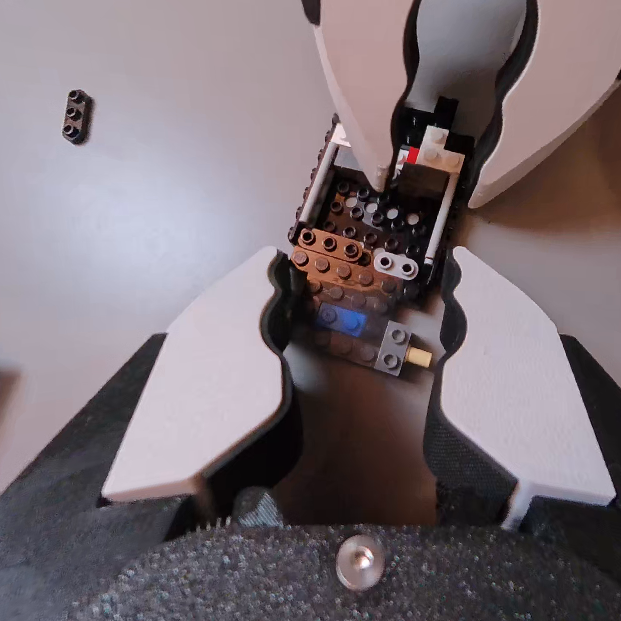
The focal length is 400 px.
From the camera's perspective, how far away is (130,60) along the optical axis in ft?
0.597

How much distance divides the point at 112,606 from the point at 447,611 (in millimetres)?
37

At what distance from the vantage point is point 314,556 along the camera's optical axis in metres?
0.052

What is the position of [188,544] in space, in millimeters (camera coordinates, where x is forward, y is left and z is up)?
(55, 14, -28)

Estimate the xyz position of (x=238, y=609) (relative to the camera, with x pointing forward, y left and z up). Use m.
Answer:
(0.049, 0.007, -0.033)

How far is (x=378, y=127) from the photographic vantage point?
11.0 cm

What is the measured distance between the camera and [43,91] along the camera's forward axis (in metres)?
0.188

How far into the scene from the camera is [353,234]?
14.3 cm

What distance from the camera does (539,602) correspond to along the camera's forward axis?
45mm

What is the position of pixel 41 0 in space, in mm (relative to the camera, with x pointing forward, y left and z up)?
(198, 120, 145)

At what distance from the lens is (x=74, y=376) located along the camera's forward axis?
161 millimetres

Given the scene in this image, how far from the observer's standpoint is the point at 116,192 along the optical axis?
6.76 inches

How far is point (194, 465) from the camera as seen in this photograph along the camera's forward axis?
0.224 feet
